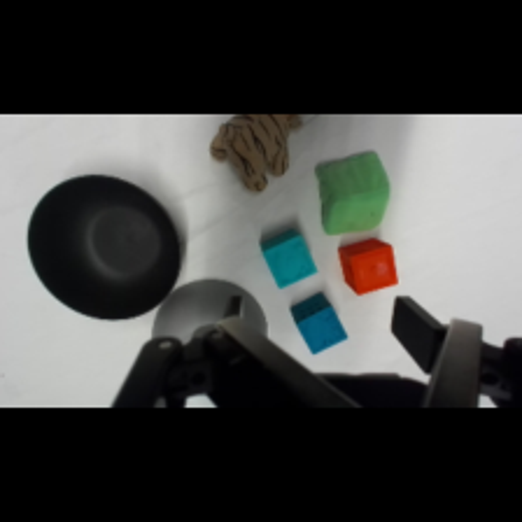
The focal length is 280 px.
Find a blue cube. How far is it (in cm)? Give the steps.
Pixel: (290, 257)
Opposite edges: (271, 267), (307, 249)
Span in the image = sqrt((307 - 271)**2 + (267 - 249)**2) = 40 px
Physical span ~ 5.1 cm
Distance from the camera = focal length * physical span / span in the image = 280 * 5.1 / 40 = 35.7 cm
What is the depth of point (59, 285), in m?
0.354
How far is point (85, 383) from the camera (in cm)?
44.1
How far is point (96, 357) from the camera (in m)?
0.432
